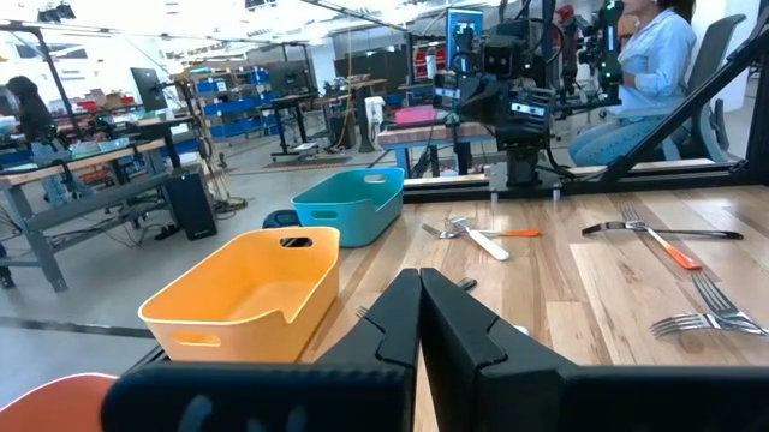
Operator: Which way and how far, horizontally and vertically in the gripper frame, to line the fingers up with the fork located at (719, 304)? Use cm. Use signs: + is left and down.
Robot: [-30.3, 14.4]
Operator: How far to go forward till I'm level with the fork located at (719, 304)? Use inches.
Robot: 8.7
